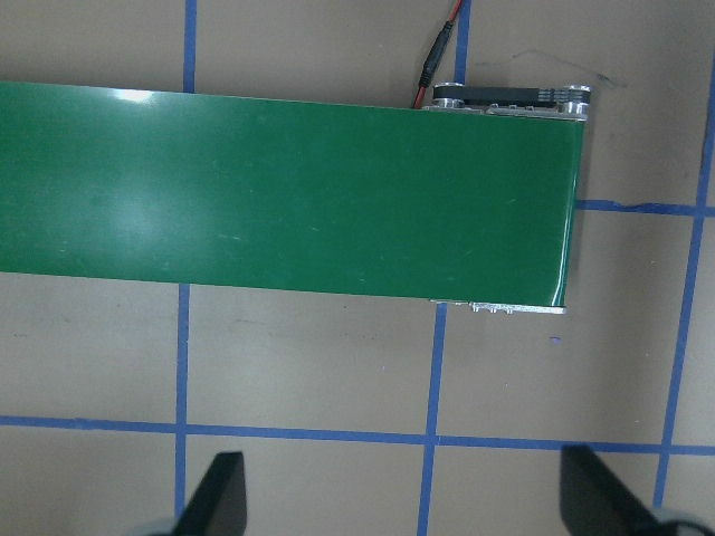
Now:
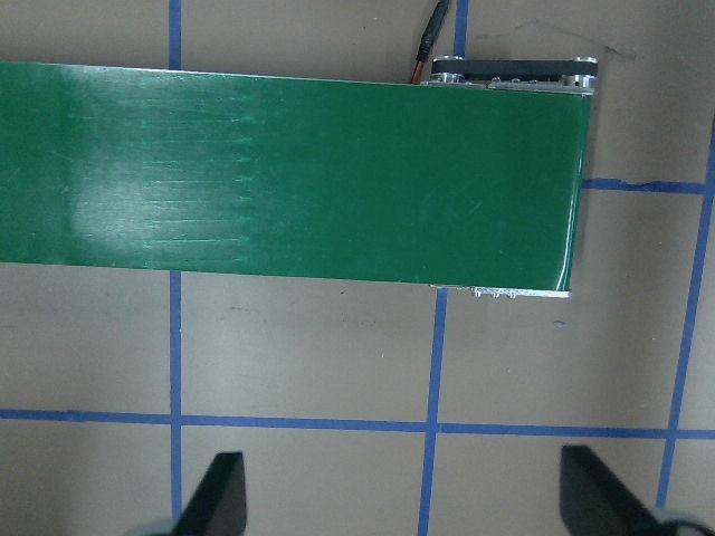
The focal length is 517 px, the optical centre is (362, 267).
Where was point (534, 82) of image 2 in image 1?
[530, 108]
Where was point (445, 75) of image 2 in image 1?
[445, 100]
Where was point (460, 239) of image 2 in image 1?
[460, 256]
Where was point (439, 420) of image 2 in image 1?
[438, 433]
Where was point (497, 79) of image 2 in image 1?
[495, 105]
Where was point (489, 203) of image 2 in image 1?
[488, 222]
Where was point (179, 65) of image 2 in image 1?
[192, 87]
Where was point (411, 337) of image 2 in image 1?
[411, 351]
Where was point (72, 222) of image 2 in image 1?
[88, 236]
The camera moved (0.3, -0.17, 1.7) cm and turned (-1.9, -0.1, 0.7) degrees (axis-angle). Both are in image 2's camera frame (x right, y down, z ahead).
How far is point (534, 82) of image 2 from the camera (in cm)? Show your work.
Match in image 1: (530, 108)
Lens distortion: small
With the camera's turn undone = (530, 108) rotated by (1.9, 0.1, -0.7) degrees = (531, 87)
Parallax in y = 87 − 82 = 5 px, too small to triangulate
Depth by eye ≈ 41.1 cm
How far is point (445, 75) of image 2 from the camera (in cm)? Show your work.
Match in image 1: (445, 100)
Lens distortion: small
With the camera's turn undone = (445, 100) rotated by (1.9, 0.1, -0.7) degrees = (445, 80)
Parallax in y = 80 − 75 = 5 px, too small to triangulate
Depth by eye ≈ 41.0 cm
